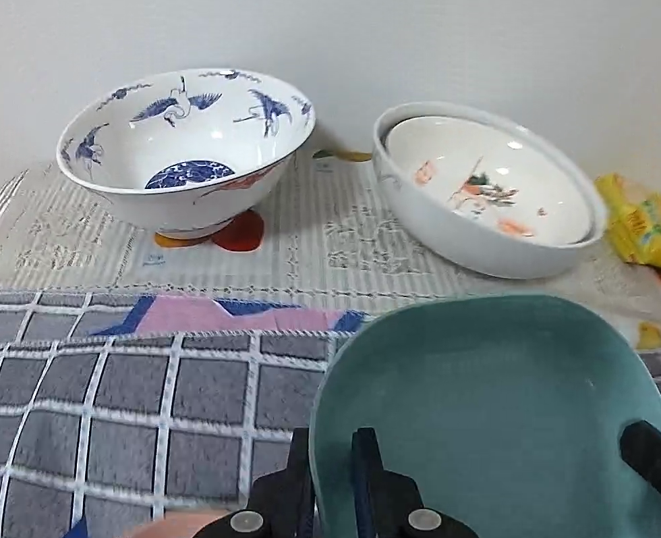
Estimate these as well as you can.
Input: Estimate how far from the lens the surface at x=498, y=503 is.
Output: 11.6 cm
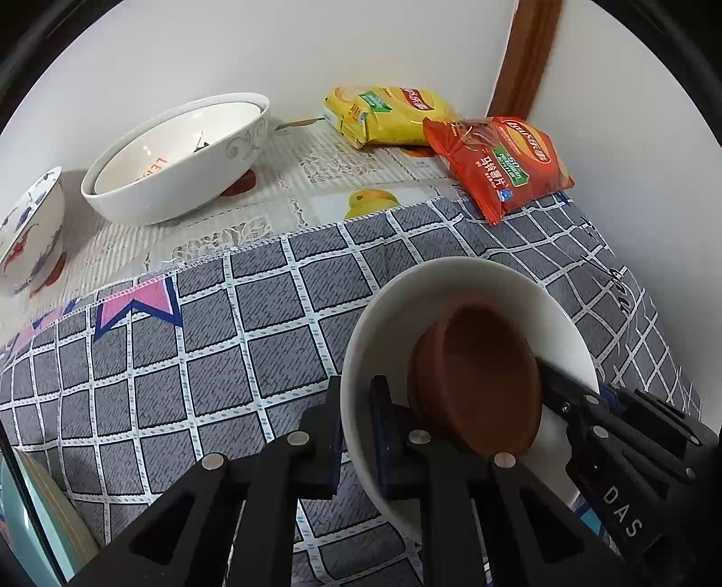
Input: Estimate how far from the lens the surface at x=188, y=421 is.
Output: 12.5 cm
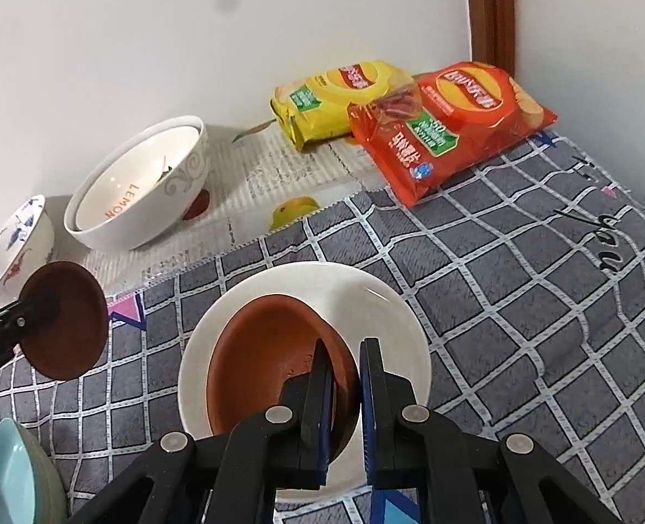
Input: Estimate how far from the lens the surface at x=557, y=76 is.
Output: 34.7 cm
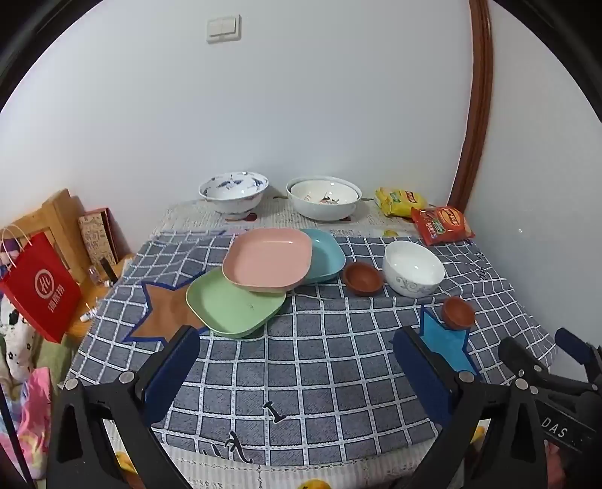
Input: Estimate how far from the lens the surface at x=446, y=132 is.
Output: 57.0 cm
